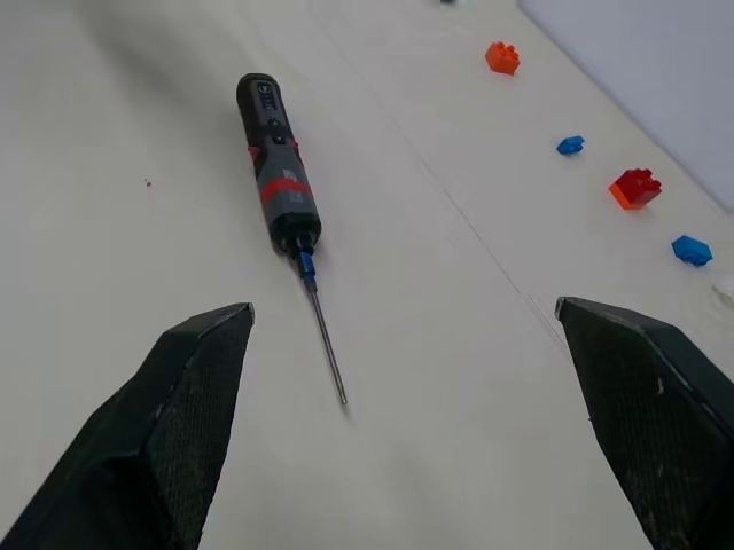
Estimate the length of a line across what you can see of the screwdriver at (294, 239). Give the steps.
Actual size ≈ 3.0 cm
Edge pixels: (273, 244), (320, 233)
Size in the image = √((320 - 273)² + (244 - 233)²) = 48 px
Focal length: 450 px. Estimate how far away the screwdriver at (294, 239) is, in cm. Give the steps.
Depth = focal length × actual size / size in the image = 450 × 3.0 / 48 = 28.1 cm
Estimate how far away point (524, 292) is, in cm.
35.7
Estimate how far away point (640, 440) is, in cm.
7.2
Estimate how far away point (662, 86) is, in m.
0.583
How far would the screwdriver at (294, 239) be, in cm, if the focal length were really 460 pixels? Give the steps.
Depth = focal length × actual size / size in the image = 460 × 3.0 / 48 = 28.8 cm
